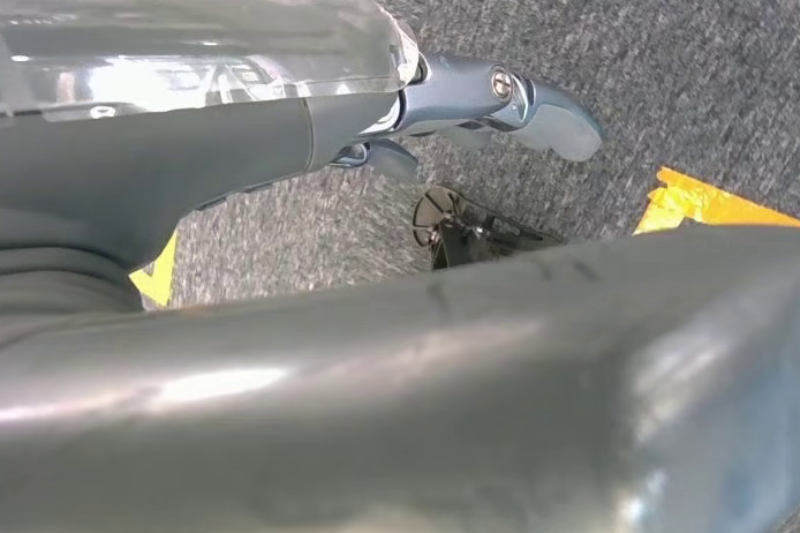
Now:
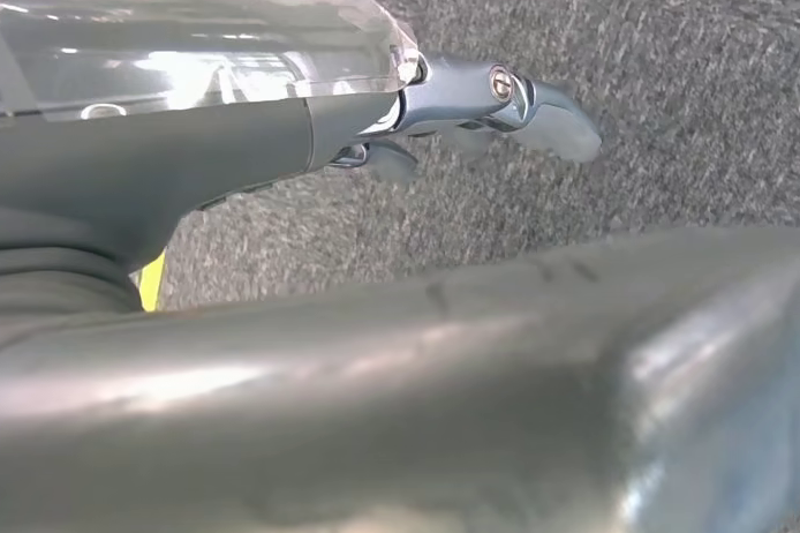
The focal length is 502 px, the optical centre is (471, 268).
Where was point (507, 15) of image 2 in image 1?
out of view
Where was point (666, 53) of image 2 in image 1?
out of view
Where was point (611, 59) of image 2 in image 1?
out of view
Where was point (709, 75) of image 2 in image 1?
out of view
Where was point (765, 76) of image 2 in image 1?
out of view
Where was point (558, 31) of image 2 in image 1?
out of view
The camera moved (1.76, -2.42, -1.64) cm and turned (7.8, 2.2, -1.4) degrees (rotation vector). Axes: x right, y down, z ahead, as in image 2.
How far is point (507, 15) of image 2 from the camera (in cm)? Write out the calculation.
In image 1: out of view, so can't triangulate
Depth by eye ≈ 42.6 cm
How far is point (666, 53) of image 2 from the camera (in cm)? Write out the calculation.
In image 1: out of view, so can't triangulate
Depth by eye ≈ 39.3 cm
